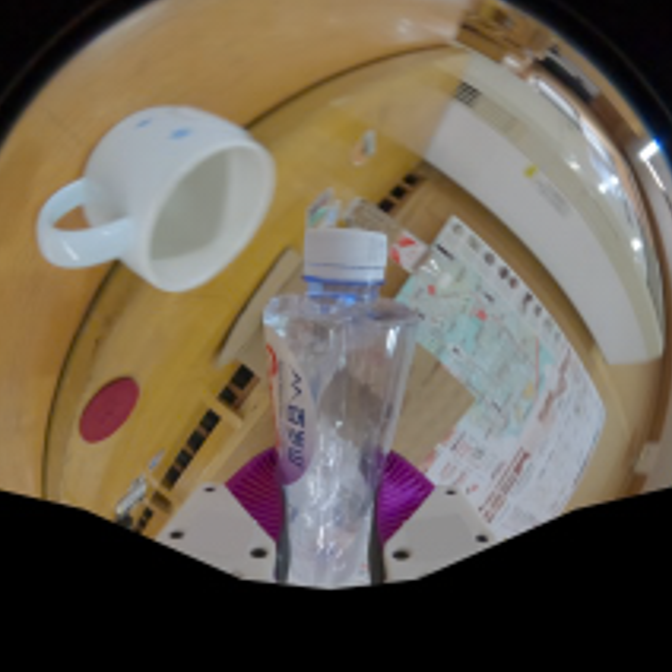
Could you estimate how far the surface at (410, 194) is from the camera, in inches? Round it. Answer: 29
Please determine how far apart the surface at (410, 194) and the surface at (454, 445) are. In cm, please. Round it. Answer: 73
